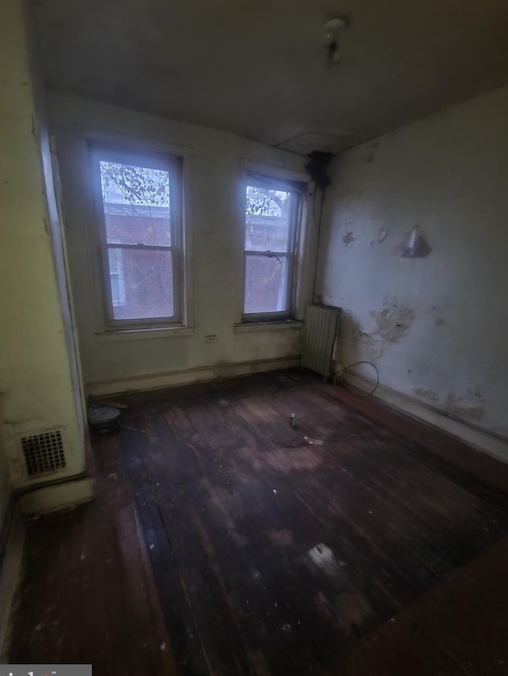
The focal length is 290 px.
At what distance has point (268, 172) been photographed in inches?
120

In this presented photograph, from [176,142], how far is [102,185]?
749mm

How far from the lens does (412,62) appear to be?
1.74 m

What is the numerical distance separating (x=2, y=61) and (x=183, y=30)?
0.95 meters

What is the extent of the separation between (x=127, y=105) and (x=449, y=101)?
7.93 feet

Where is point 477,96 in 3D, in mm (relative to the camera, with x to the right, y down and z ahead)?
(1541, -1670, 2065)

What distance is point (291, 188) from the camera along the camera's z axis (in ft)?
10.7

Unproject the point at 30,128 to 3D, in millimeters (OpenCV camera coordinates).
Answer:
(-870, -814, 1122)

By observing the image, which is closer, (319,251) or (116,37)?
(116,37)

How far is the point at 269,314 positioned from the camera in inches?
140

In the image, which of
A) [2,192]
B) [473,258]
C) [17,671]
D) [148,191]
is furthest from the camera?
[148,191]

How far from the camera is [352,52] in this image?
167 centimetres

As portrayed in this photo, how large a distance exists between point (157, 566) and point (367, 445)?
160 cm

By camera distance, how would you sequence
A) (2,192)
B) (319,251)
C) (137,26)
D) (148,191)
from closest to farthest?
(2,192) → (137,26) → (148,191) → (319,251)

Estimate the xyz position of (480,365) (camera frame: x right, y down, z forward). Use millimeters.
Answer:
(1661, 205, 2200)

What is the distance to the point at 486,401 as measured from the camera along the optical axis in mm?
2183

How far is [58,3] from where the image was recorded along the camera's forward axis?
137 centimetres

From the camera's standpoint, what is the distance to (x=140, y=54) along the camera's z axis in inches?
67.1

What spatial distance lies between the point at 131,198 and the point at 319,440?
255 centimetres

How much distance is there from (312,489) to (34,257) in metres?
1.87

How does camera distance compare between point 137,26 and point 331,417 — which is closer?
point 137,26

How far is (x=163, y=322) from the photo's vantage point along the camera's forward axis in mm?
2888
